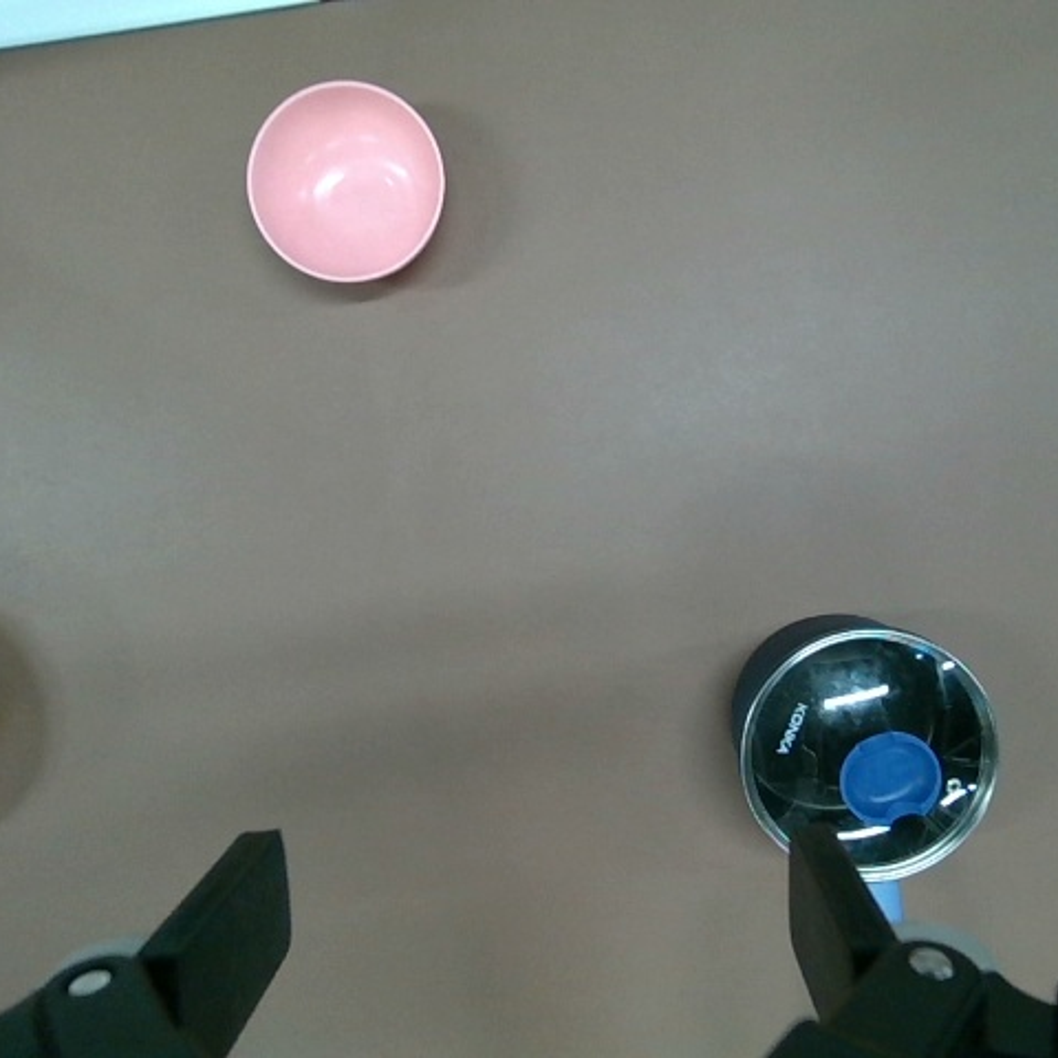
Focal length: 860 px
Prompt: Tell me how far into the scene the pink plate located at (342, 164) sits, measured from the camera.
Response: Approx. 0.623 m

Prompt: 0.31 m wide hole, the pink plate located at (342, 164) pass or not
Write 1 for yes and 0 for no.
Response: 1

